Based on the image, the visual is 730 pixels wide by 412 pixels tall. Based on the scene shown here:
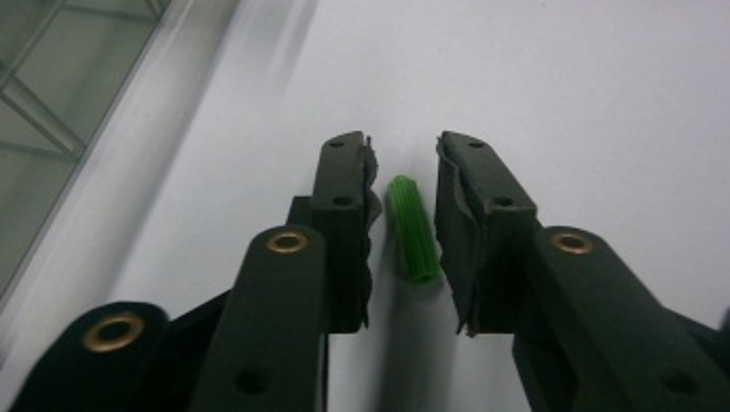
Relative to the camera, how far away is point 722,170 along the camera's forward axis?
11.3cm

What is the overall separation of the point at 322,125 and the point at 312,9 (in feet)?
0.14

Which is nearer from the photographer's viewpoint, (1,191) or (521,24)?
(1,191)

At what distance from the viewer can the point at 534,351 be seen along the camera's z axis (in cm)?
6.7

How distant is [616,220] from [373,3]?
0.09 metres

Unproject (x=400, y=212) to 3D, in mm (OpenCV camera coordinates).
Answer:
(8, 1, 107)

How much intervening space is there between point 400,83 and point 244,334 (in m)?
0.09

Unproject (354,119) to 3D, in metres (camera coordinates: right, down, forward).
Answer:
(-0.003, -0.023, 0.122)

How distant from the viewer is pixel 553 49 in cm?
13.0

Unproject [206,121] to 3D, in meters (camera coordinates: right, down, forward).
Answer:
(-0.042, -0.023, 0.123)

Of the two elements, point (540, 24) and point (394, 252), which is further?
point (540, 24)

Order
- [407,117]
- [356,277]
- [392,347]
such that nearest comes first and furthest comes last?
[356,277], [392,347], [407,117]

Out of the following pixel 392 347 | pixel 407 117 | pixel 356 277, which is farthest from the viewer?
pixel 407 117

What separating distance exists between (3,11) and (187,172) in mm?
48

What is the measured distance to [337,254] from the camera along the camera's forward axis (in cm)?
7.7

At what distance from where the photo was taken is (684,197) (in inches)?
4.35

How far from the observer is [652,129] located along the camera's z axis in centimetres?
11.9

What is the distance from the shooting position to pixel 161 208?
11.3cm

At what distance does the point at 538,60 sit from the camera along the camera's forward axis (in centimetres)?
12.9

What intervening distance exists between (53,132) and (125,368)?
0.08 meters

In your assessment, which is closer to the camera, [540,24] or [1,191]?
[1,191]

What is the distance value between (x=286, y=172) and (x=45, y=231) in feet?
0.19

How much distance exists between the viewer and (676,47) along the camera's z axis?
0.425 feet
